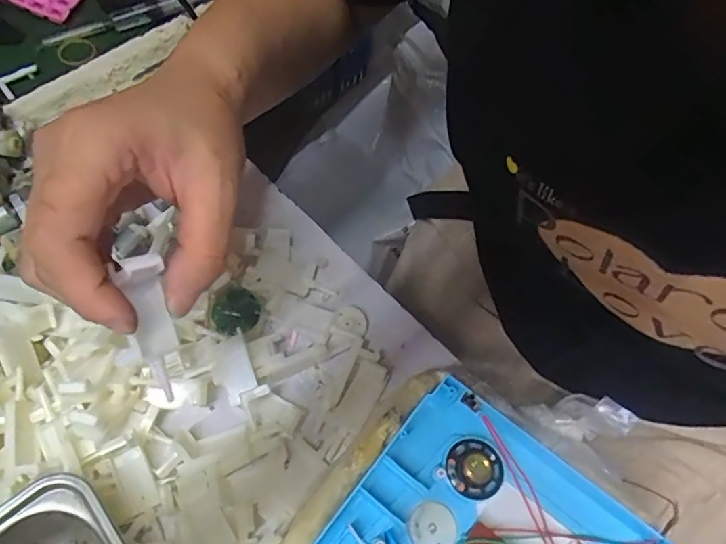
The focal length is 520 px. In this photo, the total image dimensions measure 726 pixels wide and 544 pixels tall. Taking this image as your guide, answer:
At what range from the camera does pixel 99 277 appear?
176 mm

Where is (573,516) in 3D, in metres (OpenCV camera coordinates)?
(0.103, 0.121, 0.263)

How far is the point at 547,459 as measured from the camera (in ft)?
0.90

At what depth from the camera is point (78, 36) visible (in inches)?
16.98

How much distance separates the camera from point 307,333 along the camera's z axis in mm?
324

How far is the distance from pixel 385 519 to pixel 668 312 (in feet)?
0.52

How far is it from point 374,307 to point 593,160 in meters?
0.17

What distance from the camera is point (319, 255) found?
35.3 cm

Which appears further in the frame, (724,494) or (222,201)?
(724,494)

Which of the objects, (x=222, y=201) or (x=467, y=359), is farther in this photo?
(x=467, y=359)

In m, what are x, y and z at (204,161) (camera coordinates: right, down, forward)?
(-0.064, -0.044, 0.206)

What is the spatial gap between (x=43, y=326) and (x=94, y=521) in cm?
11.6

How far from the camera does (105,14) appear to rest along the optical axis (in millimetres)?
442

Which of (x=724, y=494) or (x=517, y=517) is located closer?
(x=517, y=517)

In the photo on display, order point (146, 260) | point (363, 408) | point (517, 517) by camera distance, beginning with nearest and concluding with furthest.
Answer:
point (146, 260) < point (517, 517) < point (363, 408)

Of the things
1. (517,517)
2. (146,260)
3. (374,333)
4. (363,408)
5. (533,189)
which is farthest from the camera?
(374,333)

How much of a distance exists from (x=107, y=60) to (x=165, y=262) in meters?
0.29

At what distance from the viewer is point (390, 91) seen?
29.82 inches

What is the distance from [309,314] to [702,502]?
11.42 inches

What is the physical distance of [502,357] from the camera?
403 millimetres

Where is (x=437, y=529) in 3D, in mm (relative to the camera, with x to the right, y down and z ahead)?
(35, 124, 251)

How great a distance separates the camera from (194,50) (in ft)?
0.84

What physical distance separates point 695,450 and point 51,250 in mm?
413
